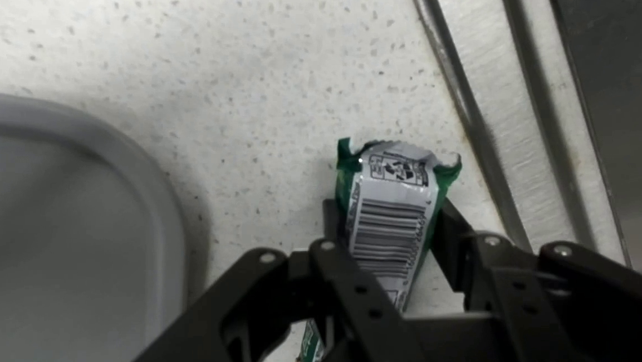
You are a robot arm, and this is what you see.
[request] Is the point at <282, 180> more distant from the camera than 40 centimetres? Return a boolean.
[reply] false
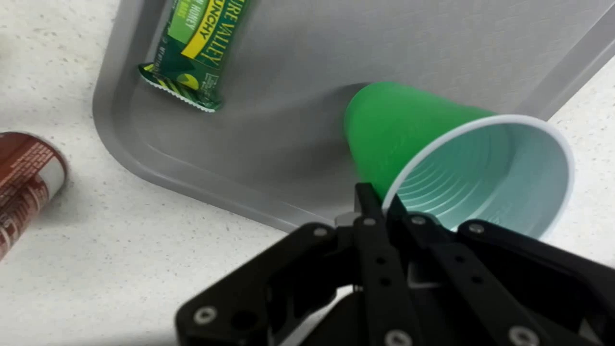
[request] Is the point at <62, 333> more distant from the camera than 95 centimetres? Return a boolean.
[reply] false
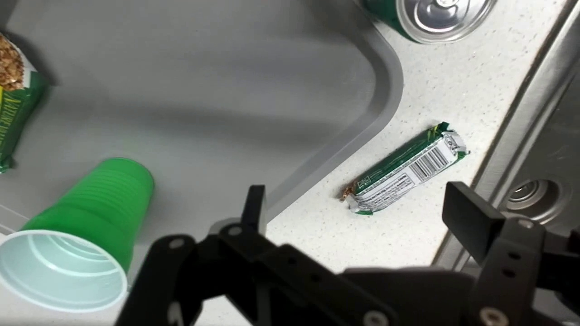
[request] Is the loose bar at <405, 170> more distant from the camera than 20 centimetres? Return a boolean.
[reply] true
